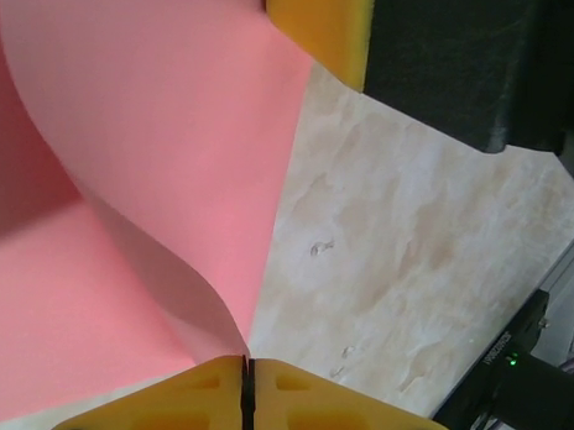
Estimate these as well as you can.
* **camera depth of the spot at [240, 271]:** 16.2 cm
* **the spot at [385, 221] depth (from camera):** 22.2 cm
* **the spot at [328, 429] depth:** 7.4 cm
